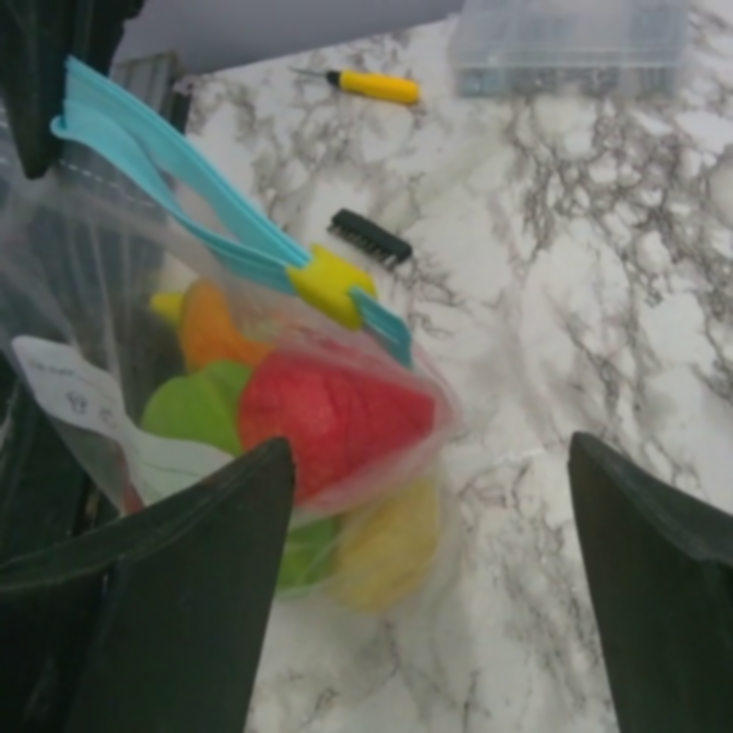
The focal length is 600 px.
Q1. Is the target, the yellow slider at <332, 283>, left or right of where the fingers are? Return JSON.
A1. {"result": "left"}

